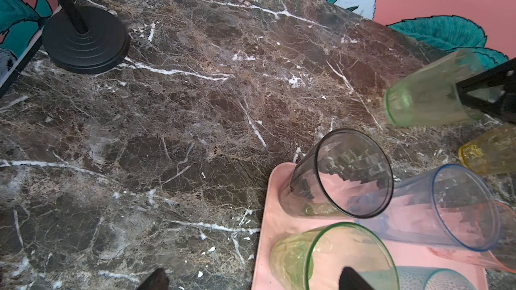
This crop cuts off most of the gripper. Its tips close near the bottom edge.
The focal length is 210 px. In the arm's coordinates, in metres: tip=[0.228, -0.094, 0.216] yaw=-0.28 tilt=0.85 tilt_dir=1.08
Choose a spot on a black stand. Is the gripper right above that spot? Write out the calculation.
Black stand: at (84, 35)
Spot straight below the gripper: (212, 255)
Error right in the image ≈ -0.208 m
Error up in the image ≈ 0.288 m
Image right, in the arm's axes = (cos(yaw), sin(yaw)) = (cos(-0.28), sin(-0.28)) = (0.961, -0.276)
Image up, in the arm's axes = (-sin(yaw), cos(yaw)) = (0.276, 0.961)
Move = error right × image right + error up × image up = -0.208 × (0.961, -0.276) + 0.288 × (0.276, 0.961) = (-0.120, 0.334) m
Target = tip + move = (0.228, -0.094) + (-0.120, 0.334) = (0.108, 0.240) m
Length of the move = √((-0.120)² + 0.334²) = 0.355 m
Lined up (within 0.02 m)? 0.355 ≥ 0.02, so no
